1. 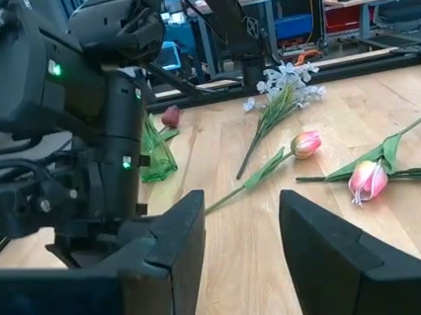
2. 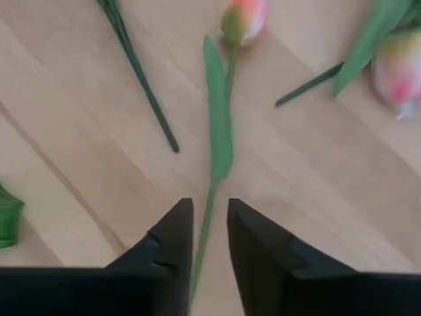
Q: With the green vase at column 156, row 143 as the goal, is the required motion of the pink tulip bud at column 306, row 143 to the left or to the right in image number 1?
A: left
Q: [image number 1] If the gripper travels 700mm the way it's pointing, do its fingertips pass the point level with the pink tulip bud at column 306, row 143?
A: yes
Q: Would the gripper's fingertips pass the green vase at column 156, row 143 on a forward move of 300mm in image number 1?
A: no
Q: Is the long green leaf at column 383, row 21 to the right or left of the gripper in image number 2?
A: right
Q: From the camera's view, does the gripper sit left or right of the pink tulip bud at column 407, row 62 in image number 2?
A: left
